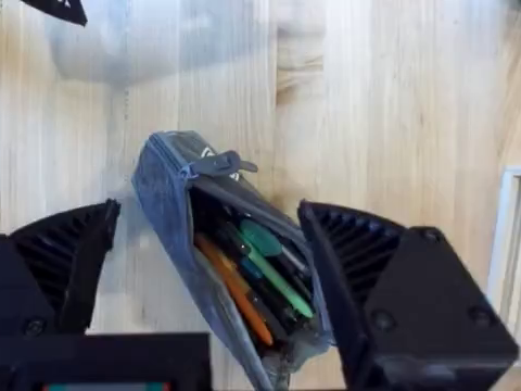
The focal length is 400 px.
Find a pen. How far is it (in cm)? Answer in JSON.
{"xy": [236, 282], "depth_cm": 33.9}
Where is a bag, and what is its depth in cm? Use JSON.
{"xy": [192, 188], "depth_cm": 29.8}
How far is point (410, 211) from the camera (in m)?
0.39
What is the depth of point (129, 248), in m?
0.36
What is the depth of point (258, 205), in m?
0.29
